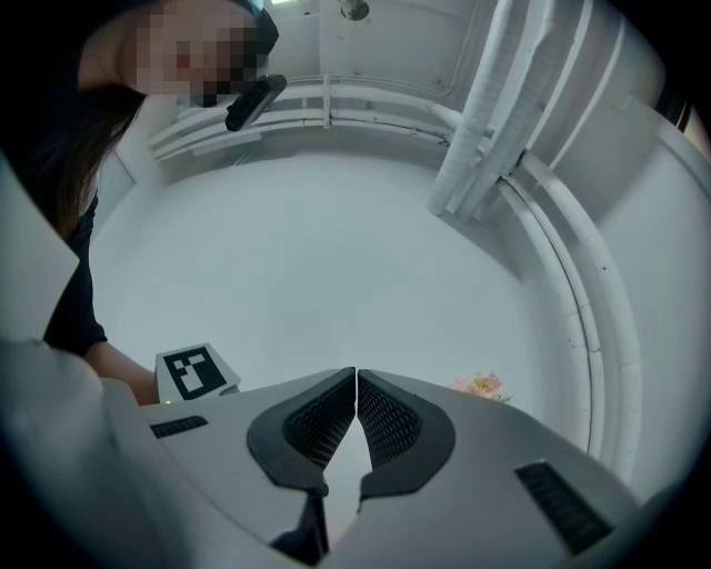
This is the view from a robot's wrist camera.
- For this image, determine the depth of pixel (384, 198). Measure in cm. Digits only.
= 93.0
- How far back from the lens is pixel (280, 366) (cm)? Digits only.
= 49.9
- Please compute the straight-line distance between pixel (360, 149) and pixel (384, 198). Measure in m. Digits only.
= 0.771
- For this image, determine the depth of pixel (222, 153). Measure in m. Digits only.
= 1.246
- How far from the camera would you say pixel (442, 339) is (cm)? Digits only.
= 58.3
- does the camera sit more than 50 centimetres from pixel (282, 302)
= Yes.
